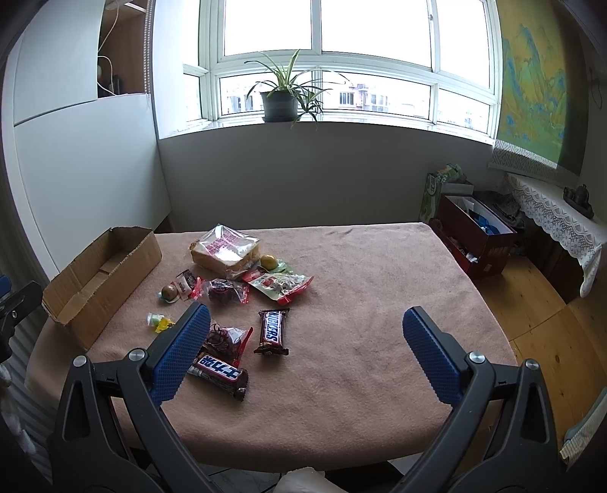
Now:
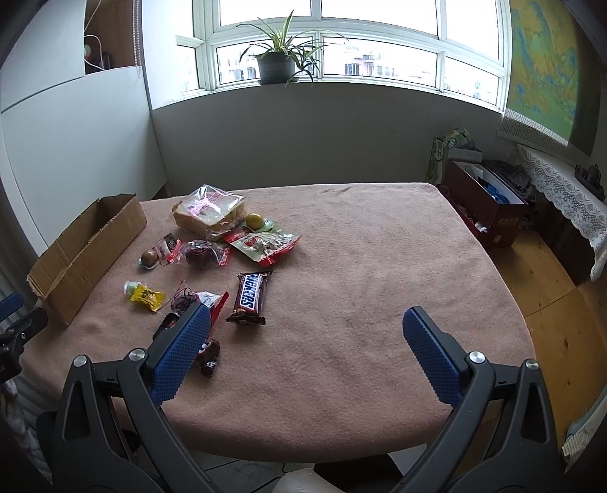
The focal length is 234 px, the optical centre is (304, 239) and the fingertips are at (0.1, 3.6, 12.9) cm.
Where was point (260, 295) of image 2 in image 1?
[281, 330]
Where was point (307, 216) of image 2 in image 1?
[316, 258]
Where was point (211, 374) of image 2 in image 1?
[242, 398]
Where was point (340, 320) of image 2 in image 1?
[350, 349]
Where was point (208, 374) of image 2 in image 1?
[239, 398]
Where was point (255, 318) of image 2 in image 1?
[280, 350]
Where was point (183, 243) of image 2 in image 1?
[203, 281]
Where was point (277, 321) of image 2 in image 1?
[297, 352]
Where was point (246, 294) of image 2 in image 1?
[270, 329]
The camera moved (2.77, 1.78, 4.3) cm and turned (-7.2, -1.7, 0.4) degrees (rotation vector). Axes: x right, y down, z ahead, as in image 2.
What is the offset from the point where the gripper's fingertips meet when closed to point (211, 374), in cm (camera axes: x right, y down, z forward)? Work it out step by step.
In image 1: (242, 398)
Lens distortion: too large to triangulate
Depth by eye: about 17.1 cm
Right of the camera: about -8.3 cm
Down from the camera: about 12.1 cm
From the fingertips = (right, down, depth) - fingertips = (-8.3, 12.1, 17.1) - (0.1, 3.6, 12.9) = (-8.4, 8.5, 4.2) cm
Between the fingers? no
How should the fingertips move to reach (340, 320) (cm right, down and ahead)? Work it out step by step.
In image 1: (350, 349)
Lens distortion: too large to triangulate
Depth by eye: about 22.3 cm
Right of the camera: about 3.6 cm
Down from the camera: about 8.1 cm
From the fingertips = (right, down, depth) - fingertips = (3.6, 8.1, 22.3) - (0.1, 3.6, 12.9) = (3.5, 4.5, 9.4) cm
Between the fingers? no
